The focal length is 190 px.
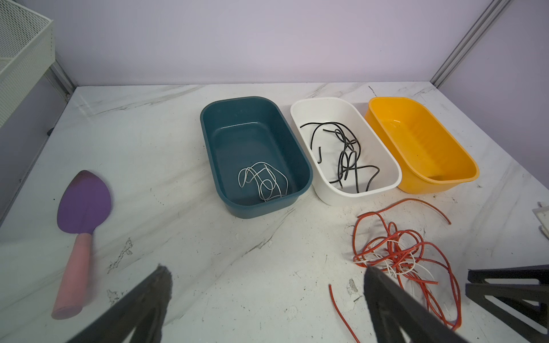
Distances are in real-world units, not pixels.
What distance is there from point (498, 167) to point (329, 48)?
53.2 cm

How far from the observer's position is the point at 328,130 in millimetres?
490

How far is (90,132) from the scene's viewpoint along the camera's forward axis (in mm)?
404

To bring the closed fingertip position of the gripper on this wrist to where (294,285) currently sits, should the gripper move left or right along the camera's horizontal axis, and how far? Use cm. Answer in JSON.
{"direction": "right", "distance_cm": 3.7}

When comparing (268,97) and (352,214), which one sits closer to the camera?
(352,214)

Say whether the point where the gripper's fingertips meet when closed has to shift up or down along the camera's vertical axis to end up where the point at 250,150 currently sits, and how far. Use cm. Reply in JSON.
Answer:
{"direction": "up", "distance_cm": 8.9}

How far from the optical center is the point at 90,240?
0.290 meters

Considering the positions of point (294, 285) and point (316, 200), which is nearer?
point (294, 285)

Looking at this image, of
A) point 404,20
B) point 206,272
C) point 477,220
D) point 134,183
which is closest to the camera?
point 206,272

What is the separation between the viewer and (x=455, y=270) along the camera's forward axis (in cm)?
33.1

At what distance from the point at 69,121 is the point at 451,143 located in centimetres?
83.9

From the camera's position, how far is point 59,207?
0.993ft

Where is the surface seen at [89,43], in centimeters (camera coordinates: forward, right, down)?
(44.7, -41.9, -27.3)

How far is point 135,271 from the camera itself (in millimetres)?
276

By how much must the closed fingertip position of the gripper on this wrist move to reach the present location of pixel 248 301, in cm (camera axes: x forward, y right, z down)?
(17.7, -2.8, 12.4)

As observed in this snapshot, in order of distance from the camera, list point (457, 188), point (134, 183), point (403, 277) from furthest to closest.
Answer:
1. point (457, 188)
2. point (134, 183)
3. point (403, 277)

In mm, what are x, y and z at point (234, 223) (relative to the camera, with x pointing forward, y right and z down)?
(331, -61, 87)

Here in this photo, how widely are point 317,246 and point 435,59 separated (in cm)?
78.3

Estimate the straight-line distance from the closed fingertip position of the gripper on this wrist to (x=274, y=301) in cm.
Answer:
22.1

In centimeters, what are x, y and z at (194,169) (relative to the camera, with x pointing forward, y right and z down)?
(38.1, -14.9, 0.1)

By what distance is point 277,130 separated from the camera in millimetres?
423

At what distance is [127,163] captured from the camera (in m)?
0.372

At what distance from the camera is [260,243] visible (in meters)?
0.317

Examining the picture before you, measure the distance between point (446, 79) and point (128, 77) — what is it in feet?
3.512

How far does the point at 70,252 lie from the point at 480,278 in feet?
1.874

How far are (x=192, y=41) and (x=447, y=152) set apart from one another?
25.86 inches

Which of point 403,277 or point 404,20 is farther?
point 404,20
